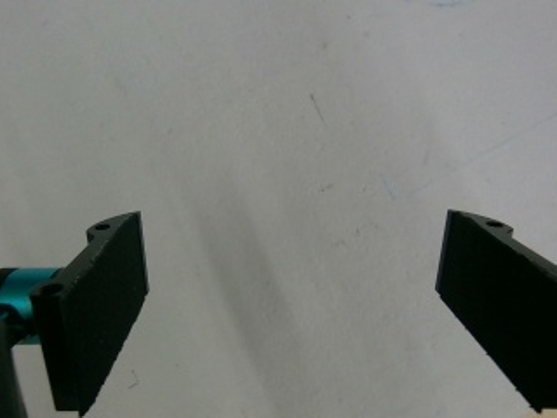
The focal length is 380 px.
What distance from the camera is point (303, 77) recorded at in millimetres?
187

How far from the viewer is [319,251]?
0.18 m

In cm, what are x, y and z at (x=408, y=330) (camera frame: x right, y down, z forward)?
(6.2, 5.9, 18.7)

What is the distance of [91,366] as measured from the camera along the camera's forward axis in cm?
6.8

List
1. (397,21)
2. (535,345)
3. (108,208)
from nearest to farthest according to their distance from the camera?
(535,345) < (108,208) < (397,21)

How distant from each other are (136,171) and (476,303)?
147mm

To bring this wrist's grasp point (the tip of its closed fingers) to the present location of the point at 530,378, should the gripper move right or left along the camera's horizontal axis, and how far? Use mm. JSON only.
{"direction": "right", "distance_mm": 47}

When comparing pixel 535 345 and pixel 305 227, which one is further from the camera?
pixel 305 227

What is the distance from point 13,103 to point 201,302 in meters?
0.13

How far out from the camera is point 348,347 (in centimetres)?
18.3

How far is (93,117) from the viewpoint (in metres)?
0.17

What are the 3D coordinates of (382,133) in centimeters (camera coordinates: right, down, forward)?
(5.0, -3.7, 19.0)

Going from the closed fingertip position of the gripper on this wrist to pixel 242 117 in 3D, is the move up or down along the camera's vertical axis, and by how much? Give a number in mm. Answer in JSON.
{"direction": "up", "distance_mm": 51}

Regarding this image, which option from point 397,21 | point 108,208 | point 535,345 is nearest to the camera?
point 535,345

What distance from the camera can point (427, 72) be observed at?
194mm

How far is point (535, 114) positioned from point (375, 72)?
0.277ft

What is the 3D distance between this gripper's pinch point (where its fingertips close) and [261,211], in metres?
0.07

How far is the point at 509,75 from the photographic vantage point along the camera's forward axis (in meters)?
0.20

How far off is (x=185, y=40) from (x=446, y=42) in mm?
130

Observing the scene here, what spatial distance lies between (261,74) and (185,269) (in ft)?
0.33

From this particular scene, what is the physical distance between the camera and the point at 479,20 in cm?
19.8

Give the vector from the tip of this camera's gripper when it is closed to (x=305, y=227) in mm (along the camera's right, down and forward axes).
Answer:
(12, 2, 71)

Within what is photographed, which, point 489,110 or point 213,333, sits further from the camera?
point 489,110

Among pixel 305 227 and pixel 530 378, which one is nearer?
pixel 530 378

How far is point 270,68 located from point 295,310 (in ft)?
0.39

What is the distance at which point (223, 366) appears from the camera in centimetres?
17.6

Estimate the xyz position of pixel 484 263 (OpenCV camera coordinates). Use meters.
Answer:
(0.046, 0.012, 0.088)
